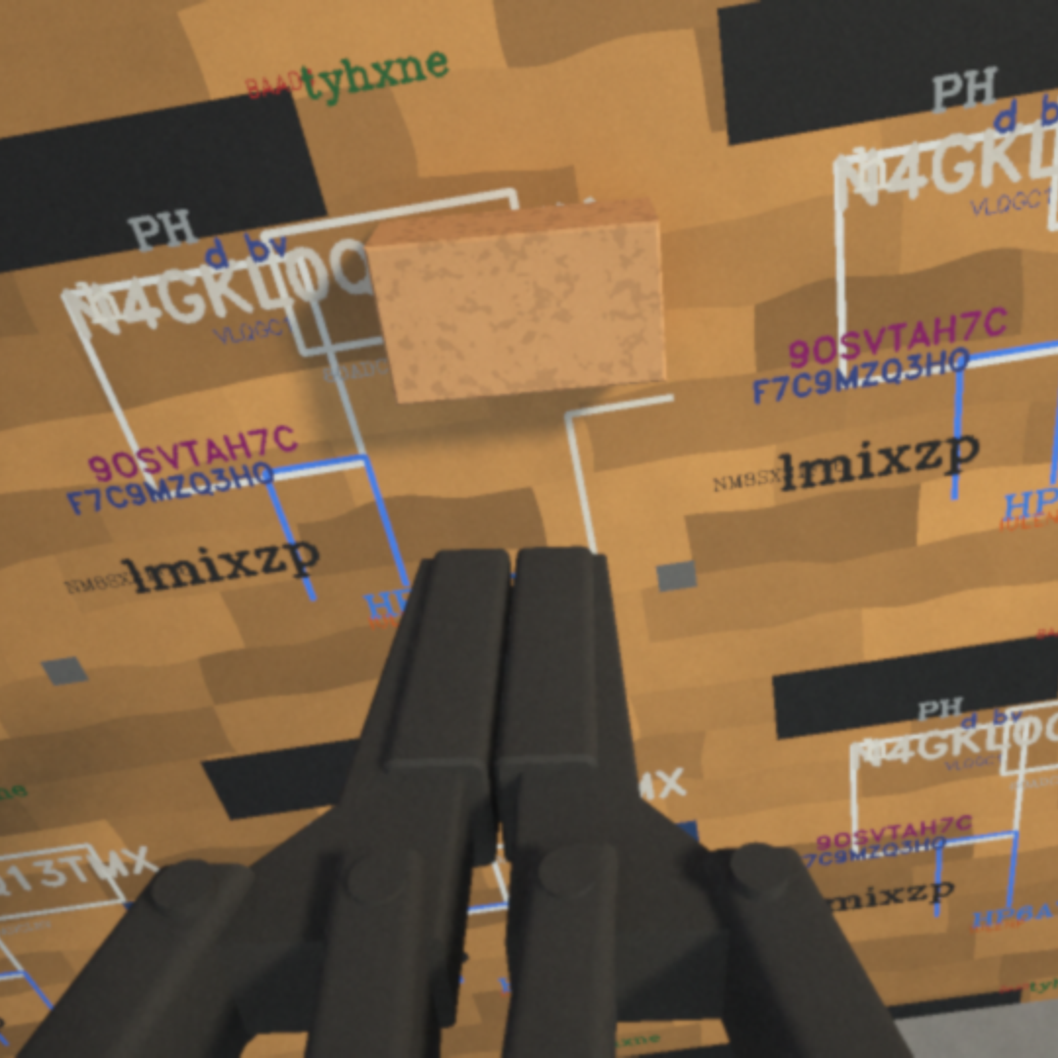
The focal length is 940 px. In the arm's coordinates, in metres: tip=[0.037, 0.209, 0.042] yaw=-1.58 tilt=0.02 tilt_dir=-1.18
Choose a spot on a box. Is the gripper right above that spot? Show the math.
Box: pixel (520, 300)
Going straight down, the gripper lands at: (533, 316)
Gap right in the image: about -0.003 m
Gap up in the image: about 0.004 m
Image right, in the arm's axes = (cos(yaw), sin(yaw)) = (cos(-1.58), sin(-1.58)) = (-0.009, -1.000)
Image up, in the arm's axes = (-sin(yaw), cos(yaw)) = (1.000, -0.009)
Move = gap right * image right + gap up * image up = -0.003 * (-0.009, -1.000) + 0.004 * (1.000, -0.009) = (0.004, 0.003) m
Goal = tip + move = (0.037, 0.209) + (0.004, 0.003) = (0.041, 0.212) m
Distance to move = sqrt(0.004^2 + 0.003^2) = 0.005 m
Lined up (within 0.02 m)? 0.005 < 0.02, so yes
